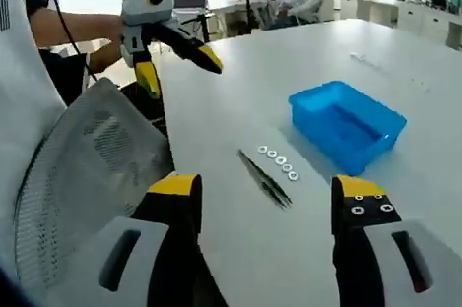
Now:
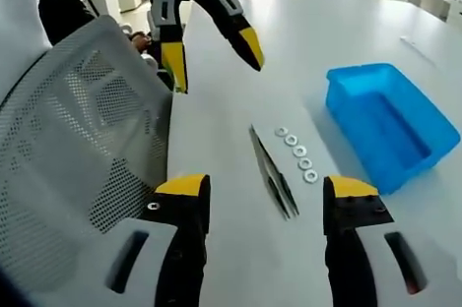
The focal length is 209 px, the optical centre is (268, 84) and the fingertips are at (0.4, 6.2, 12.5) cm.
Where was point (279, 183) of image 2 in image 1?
[271, 185]
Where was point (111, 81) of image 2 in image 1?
[120, 133]
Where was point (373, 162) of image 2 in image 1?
[338, 157]
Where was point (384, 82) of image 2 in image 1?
[337, 96]
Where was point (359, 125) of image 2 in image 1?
[322, 132]
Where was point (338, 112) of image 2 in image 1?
[303, 127]
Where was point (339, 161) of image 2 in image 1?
[312, 162]
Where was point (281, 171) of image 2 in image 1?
[271, 177]
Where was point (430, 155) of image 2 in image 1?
[383, 142]
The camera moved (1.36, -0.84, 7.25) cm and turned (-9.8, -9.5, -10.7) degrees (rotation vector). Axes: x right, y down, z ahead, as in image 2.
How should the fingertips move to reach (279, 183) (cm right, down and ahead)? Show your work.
In image 1: (271, 185)
Lens distortion: too large to triangulate
Depth by eye ~ 19.3 cm
Right of the camera ~ 1.1 cm
Down from the camera ~ 9.9 cm
From the fingertips = (right, down, depth) - fingertips = (1.1, 9.9, 19.3) - (0.4, 6.2, 12.5) = (0.7, 3.7, 6.8) cm
Between the fingers? no
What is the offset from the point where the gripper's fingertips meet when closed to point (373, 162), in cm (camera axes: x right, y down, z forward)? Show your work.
In image 1: (338, 157)
Lens distortion: too large to triangulate
Depth by eye ~ 18.6 cm
Right of the camera ~ 10.9 cm
Down from the camera ~ 8.2 cm
From the fingertips = (right, down, depth) - fingertips = (10.9, 8.2, 18.6) - (0.4, 6.2, 12.5) = (10.5, 2.0, 6.1) cm
Between the fingers? no
